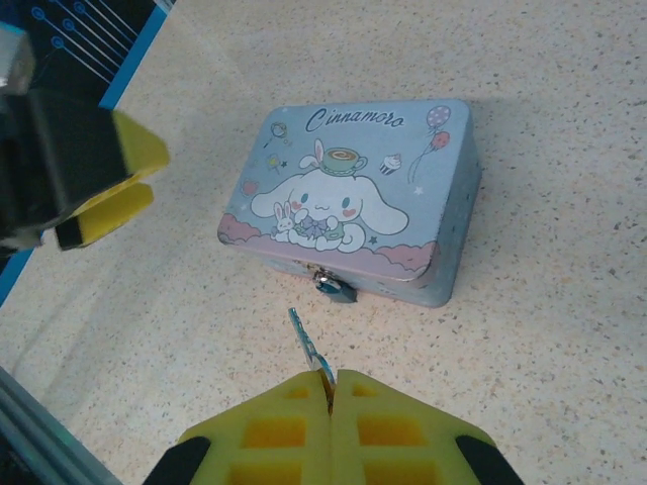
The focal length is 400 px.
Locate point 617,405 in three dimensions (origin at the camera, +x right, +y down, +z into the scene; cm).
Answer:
(16.5, 9.0, 22.1)

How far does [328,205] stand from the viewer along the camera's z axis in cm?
27.5

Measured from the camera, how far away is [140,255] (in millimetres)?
474

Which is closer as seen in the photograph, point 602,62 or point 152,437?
point 602,62

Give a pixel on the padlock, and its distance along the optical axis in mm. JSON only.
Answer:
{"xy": [334, 289], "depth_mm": 301}

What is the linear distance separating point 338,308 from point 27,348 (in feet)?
1.460

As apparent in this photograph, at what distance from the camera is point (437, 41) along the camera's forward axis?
0.386 metres

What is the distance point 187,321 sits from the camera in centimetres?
39.7

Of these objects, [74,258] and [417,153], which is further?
[74,258]

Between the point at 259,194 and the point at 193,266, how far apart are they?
0.158 meters

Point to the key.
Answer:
[308,343]

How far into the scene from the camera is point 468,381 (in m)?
0.261

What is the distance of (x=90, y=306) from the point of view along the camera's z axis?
0.481 m

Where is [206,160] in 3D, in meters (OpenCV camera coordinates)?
(-0.145, -0.106, 0.485)

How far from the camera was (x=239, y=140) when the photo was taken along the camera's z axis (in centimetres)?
47.0

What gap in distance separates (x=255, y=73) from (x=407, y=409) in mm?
515

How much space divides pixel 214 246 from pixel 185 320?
0.269 feet

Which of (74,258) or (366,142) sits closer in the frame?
(366,142)

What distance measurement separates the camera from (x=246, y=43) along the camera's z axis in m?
0.546
